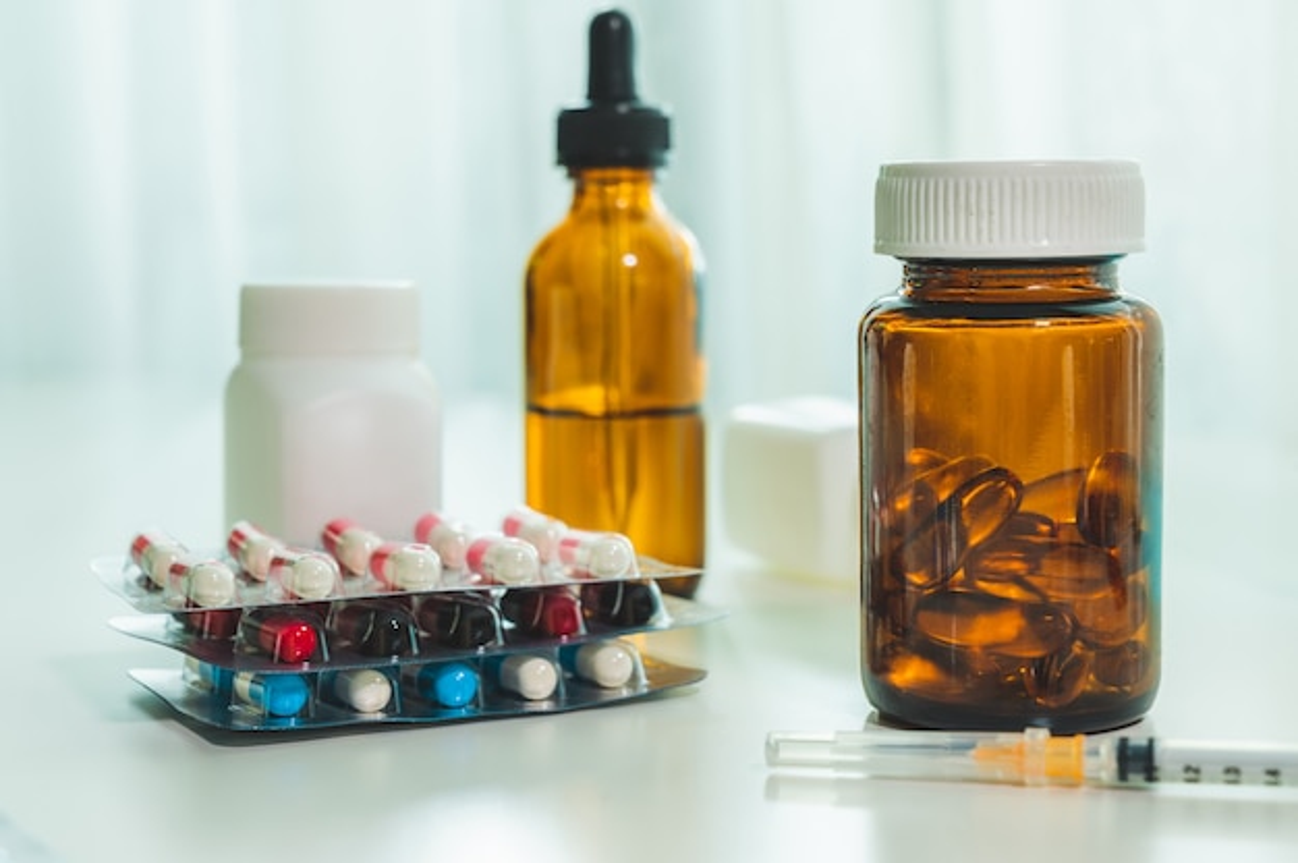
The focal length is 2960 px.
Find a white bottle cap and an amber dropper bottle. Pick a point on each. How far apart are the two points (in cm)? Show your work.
White bottle cap: pixel (1008, 210), depth ≈ 45.4 cm
Amber dropper bottle: pixel (616, 330), depth ≈ 58.7 cm
Difference across the image ≈ 6.3 cm
Depth difference = 58.7 - 45.4 = 13.3 cm
Distance = √(difference across the image² + depth difference²) = √(6.3² + 13.3²) = 14.7 cm
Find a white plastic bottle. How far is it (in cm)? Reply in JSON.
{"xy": [330, 411], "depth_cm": 56.0}
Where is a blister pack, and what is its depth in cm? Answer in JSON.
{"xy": [397, 621], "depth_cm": 47.9}
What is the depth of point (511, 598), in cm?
50.0
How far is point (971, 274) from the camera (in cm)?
46.4
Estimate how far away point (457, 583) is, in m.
0.489
